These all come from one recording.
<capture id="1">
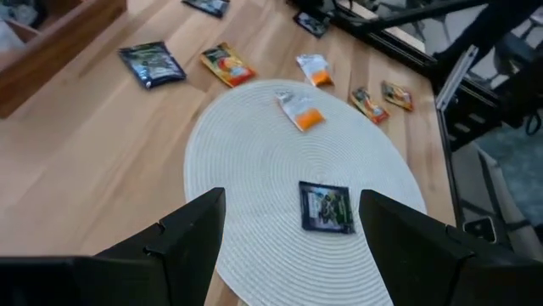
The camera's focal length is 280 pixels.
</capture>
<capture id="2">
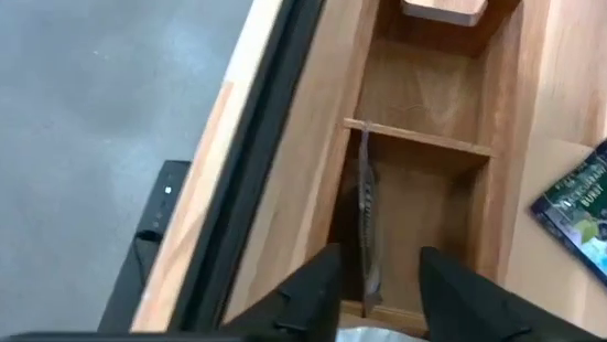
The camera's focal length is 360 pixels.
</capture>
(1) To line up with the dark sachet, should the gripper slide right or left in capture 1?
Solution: left
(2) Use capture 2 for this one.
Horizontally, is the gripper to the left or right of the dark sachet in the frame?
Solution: left
